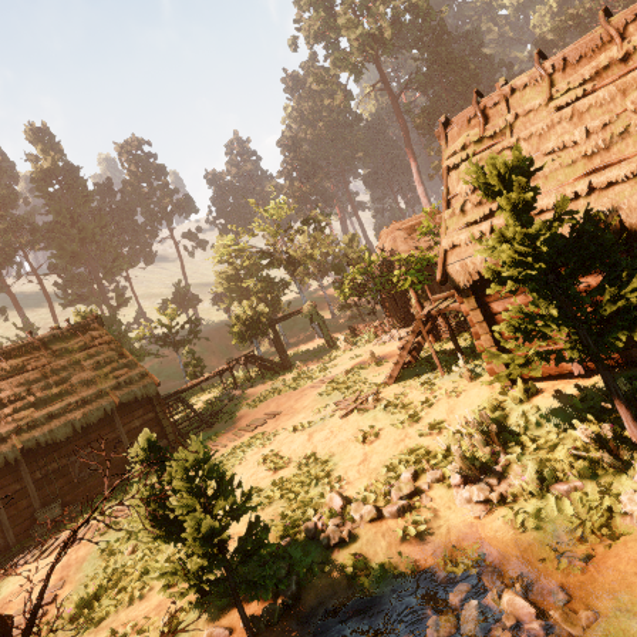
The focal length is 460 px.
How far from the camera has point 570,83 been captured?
1221 centimetres

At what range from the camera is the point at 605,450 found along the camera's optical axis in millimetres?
9181

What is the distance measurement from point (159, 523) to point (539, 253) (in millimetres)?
9458

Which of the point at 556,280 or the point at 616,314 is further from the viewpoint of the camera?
the point at 616,314

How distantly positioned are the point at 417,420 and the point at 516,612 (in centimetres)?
628

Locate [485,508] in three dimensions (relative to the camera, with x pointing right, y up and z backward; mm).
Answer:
(3379, -3837, -10127)

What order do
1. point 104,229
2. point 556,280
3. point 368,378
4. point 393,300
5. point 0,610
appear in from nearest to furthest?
point 556,280 → point 0,610 → point 368,378 → point 393,300 → point 104,229

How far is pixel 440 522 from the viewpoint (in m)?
10.3

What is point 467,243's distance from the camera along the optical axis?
12655 millimetres

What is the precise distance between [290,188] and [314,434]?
56410mm

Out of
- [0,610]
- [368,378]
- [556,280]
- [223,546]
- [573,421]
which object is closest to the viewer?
[223,546]

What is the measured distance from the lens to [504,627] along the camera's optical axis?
7.92 metres

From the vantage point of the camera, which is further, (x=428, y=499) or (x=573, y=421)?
(x=428, y=499)

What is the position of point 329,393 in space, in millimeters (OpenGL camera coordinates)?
(364, -3077, -19911)

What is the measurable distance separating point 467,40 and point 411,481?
69687 mm

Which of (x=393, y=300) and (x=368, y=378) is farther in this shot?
(x=393, y=300)

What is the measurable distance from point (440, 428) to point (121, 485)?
46.4 feet

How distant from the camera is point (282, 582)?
831 centimetres

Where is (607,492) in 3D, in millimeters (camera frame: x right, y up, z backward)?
(5240, -3118, -9174)

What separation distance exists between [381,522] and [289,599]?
100 inches

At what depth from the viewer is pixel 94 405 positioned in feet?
64.6

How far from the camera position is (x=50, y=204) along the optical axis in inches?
2145

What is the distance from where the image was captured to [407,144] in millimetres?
64932
